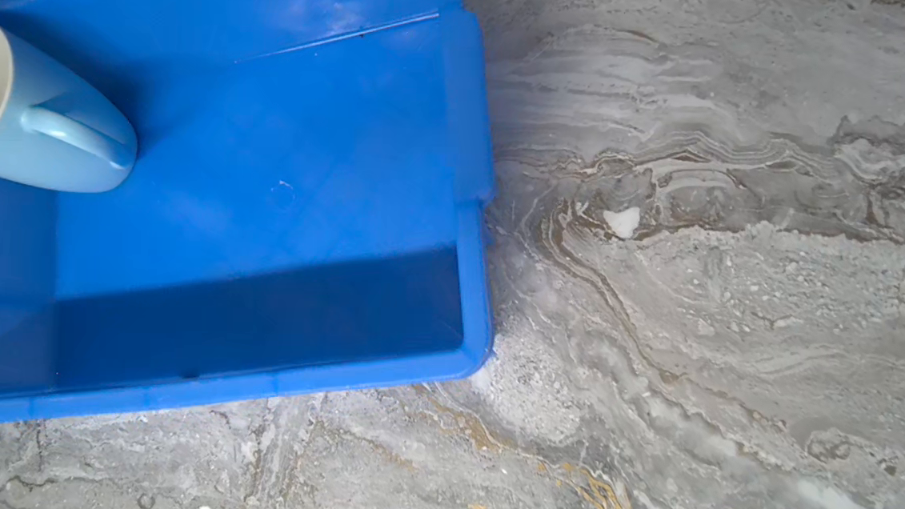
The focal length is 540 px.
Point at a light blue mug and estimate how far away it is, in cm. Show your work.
Position in the image: (6, 115)
Edge pixels: (4, 177), (41, 52)
Apparent span = sqrt((41 - 4)^2 + (177 - 52)^2) = 130 px
Real span: about 7.7 cm
Depth = focal length * real span / apparent span = 540 * 7.7 / 130 = 32.0 cm
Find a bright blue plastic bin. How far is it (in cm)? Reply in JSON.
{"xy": [278, 262], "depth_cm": 37.3}
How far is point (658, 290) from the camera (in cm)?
32.0
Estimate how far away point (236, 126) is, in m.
0.39
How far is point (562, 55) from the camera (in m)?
0.35
